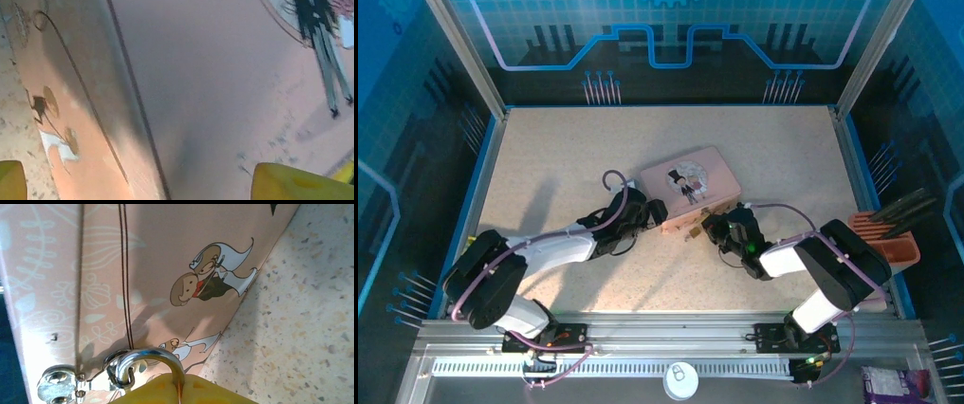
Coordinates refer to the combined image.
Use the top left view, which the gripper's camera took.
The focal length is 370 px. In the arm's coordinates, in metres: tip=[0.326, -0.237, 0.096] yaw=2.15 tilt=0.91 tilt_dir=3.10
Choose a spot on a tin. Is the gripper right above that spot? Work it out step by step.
Tin: at (208, 9)
Going straight down, the gripper lands at: (136, 182)
Gap right in the picture ≈ 0.027 m
Gap up in the picture ≈ 0.050 m
Picture right, in the arm's axes = (cos(yaw), sin(yaw)) = (cos(2.15), sin(2.15)) = (-0.547, 0.837)
Picture up, in the arm's axes = (-sin(yaw), cos(yaw)) = (-0.837, -0.547)
Move = gap right × picture right + gap up × picture up = 0.027 × (-0.547, 0.837) + 0.050 × (-0.837, -0.547) = (-0.057, -0.005) m
Goal = tip + move = (0.326, -0.237) + (-0.057, -0.005) = (0.269, -0.242) m
Distance to move = √((-0.057)² + (-0.005)²) = 0.057 m
Lined up (within 0.02 m)? 0.057 ≥ 0.02, so no
